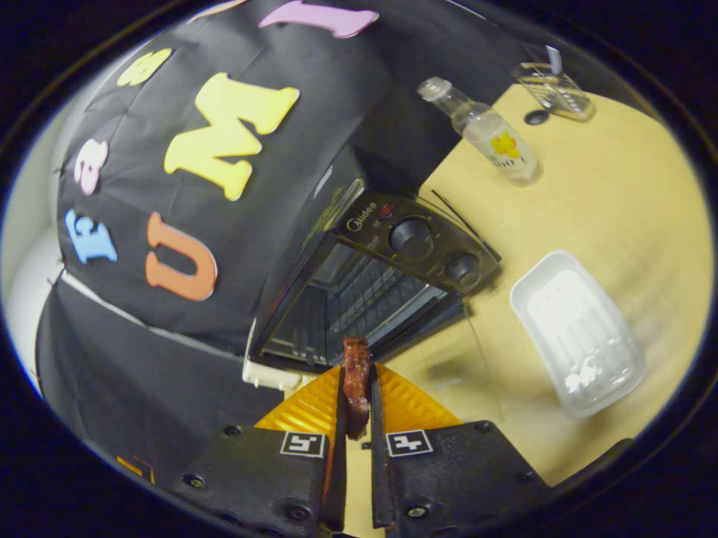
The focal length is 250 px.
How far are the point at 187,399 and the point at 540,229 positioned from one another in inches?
44.54

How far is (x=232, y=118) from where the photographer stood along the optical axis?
402 millimetres

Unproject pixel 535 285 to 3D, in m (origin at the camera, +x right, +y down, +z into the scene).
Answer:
(0.175, 0.017, 0.190)

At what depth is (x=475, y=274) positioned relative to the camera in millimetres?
203

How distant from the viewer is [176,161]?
17.49 inches

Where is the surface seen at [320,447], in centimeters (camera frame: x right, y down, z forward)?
(-1.1, 6.2, 5.4)

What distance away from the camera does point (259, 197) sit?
0.53m

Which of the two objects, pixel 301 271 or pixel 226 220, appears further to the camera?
pixel 226 220

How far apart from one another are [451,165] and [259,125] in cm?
43.7

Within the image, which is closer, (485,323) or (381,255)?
(381,255)

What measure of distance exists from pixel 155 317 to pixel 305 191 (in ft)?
2.53

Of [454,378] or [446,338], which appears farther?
[446,338]

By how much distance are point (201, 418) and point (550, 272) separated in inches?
45.46

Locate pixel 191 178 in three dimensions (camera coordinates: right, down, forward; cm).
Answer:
(-44.5, -28.0, 48.4)

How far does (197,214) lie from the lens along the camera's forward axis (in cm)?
52.5

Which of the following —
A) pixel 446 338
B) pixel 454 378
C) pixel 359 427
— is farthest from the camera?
pixel 446 338

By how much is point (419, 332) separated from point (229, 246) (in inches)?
21.97

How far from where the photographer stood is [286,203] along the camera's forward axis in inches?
21.71

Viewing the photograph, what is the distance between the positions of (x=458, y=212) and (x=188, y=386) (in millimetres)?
1008

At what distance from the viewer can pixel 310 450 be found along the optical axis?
0.05 m

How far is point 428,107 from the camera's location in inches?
17.34

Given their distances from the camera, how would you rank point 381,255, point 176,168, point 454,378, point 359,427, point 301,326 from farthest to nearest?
point 176,168
point 301,326
point 454,378
point 381,255
point 359,427

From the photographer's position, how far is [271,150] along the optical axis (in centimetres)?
47.3
